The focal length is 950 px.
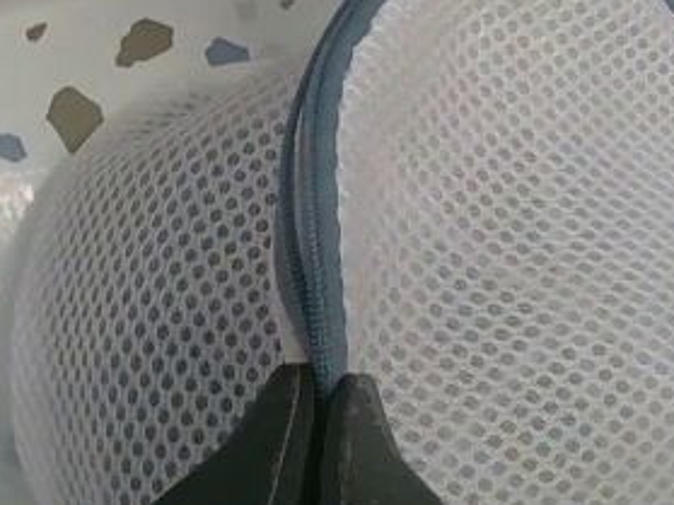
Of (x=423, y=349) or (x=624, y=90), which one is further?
(x=624, y=90)

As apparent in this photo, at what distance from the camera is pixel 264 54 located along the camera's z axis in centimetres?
28.5

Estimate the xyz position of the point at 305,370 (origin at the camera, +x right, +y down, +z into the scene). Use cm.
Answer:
(-0.4, 1.7, 13.9)

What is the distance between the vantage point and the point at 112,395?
0.180 metres

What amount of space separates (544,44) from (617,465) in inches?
3.28

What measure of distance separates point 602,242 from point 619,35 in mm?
46

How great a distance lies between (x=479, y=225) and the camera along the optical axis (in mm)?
173

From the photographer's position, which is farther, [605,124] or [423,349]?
[605,124]

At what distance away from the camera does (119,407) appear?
0.587ft

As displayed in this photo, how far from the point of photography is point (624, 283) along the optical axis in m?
0.185

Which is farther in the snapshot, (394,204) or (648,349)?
(648,349)

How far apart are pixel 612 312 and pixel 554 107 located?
4.2 centimetres

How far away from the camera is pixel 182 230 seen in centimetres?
17.0

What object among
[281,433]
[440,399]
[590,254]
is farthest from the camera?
[590,254]

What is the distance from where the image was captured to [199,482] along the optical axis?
0.321 ft

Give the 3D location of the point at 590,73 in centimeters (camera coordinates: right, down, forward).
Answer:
(5.3, -3.7, 19.3)

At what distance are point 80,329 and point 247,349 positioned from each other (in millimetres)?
45

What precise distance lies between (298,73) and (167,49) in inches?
4.70

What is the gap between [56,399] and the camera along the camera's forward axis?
194 millimetres

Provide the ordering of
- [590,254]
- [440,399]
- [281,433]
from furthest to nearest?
[590,254] > [440,399] > [281,433]

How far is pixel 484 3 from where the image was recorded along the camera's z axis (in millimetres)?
178

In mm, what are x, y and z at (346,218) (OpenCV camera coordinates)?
(2, -5, 150)

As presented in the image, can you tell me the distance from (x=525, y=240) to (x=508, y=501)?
4.8 centimetres
